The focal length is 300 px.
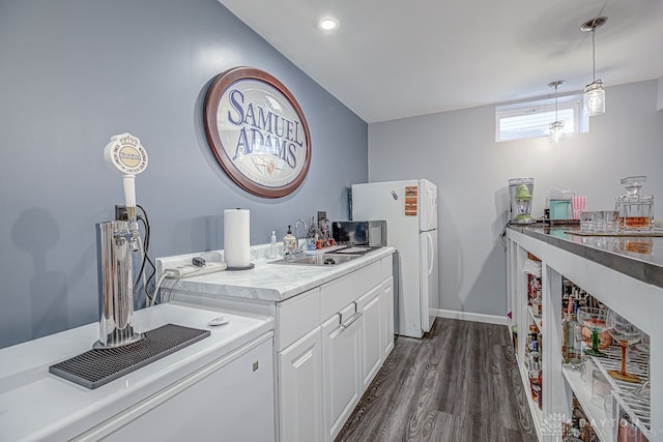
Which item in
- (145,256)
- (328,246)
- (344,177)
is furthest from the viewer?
(344,177)

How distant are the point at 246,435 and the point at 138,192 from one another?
3.45 feet

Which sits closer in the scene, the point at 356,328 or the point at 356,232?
the point at 356,328

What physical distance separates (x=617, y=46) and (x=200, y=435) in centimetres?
340

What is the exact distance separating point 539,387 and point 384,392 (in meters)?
0.92

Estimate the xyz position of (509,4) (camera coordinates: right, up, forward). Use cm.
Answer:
(104, 126, 178)

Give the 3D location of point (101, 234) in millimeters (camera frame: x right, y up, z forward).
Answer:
(-646, -38, 854)

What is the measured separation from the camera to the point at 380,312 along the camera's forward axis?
7.61 ft

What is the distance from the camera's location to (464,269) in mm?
3525

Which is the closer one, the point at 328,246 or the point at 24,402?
the point at 24,402

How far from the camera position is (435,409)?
1.90 metres

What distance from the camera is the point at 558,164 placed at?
3125mm

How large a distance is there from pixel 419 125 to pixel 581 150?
1.65 m

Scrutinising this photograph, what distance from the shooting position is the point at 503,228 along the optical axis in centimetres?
333

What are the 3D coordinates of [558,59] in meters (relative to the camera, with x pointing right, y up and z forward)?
(1.82, 1.29, 2.44)

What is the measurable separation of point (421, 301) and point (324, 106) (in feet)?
6.94

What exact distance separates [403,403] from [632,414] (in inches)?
57.5

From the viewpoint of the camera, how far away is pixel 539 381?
1.74 m

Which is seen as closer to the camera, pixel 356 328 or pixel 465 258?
pixel 356 328

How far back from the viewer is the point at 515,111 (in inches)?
133

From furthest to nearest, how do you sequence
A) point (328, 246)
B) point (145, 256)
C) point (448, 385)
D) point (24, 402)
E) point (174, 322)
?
point (328, 246) → point (448, 385) → point (145, 256) → point (174, 322) → point (24, 402)

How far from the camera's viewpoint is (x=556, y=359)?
133cm

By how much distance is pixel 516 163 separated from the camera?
329 centimetres
